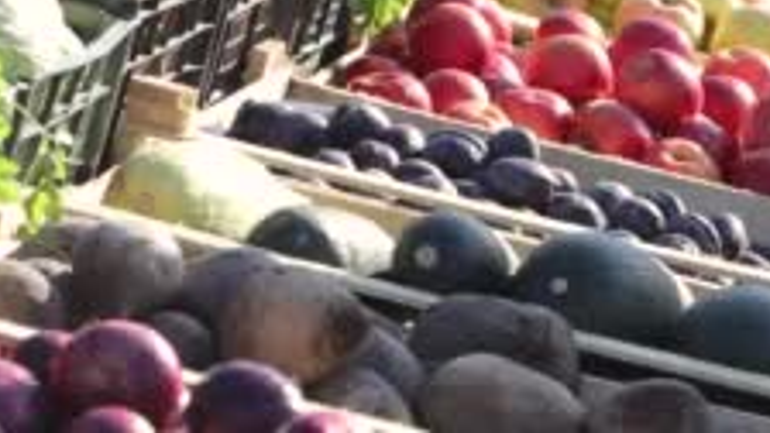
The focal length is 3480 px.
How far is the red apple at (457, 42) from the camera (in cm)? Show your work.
Opposite edges: (406, 37), (496, 37)
Actual size ≈ 12.6 cm
Size in pixels = 496 - 406 = 90 px
Distance from the camera = focal length · actual size / size in pixels = 3480 · 12.6 / 90 = 487.2 cm
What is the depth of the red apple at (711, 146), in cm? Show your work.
Opposite edges: (688, 120), (734, 165)
Actual size ≈ 8.7 cm
Size in pixels = √((734 - 688)² + (165 - 120)²) = 64 px
Distance from the camera = focal length · actual size / size in pixels = 3480 · 8.7 / 64 = 473.1 cm
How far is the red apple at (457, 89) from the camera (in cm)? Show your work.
Opposite edges: (427, 91), (489, 91)
Actual size ≈ 8.2 cm
Size in pixels = 489 - 427 = 62 px
Distance from the camera = focal length · actual size / size in pixels = 3480 · 8.2 / 62 = 460.3 cm
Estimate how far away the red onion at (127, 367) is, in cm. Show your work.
Opposite edges: (50, 374), (184, 374)
Actual size ≈ 11.5 cm
Size in pixels = 184 - 50 = 134 px
Distance from the camera = focal length · actual size / size in pixels = 3480 · 11.5 / 134 = 298.7 cm
